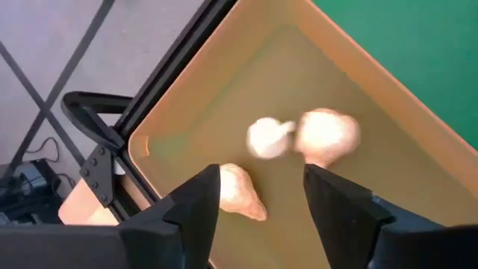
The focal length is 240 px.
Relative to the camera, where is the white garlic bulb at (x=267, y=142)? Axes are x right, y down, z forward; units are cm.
(2.3, 0.5, 20.7)
